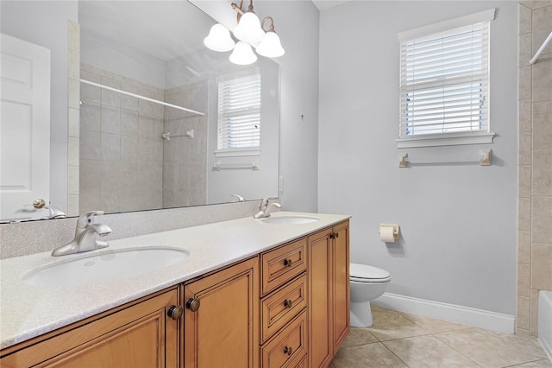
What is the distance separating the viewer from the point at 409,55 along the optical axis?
2482 mm

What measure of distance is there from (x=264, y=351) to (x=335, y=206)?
1893 mm

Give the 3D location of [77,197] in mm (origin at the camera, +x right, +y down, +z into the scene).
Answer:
(-696, 47, 1027)

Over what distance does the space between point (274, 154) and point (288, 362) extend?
136 centimetres

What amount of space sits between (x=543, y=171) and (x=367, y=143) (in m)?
1.23

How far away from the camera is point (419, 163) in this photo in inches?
95.4

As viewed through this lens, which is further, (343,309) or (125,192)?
(343,309)

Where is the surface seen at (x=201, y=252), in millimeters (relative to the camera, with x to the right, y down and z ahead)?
(-242, 222, 950)

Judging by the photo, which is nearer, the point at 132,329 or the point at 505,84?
the point at 132,329

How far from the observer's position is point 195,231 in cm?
134

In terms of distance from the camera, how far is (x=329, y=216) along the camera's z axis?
197 cm

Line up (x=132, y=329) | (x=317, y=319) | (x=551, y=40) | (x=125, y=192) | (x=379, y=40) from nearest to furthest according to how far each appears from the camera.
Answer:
(x=132, y=329) → (x=125, y=192) → (x=317, y=319) → (x=551, y=40) → (x=379, y=40)

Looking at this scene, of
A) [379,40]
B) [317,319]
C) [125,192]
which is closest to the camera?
[125,192]

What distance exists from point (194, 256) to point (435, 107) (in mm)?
2293

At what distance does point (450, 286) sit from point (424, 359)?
74 cm

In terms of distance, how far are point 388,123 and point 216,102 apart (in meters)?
1.59

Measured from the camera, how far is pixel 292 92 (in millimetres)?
2432

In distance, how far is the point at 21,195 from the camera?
880mm

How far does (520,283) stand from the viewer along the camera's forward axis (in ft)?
6.93

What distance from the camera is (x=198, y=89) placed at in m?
1.56

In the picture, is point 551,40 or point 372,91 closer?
point 551,40

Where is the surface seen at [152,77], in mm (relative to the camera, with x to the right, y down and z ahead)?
(-548, -471, 1298)

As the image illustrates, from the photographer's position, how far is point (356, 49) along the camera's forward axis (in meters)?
2.71
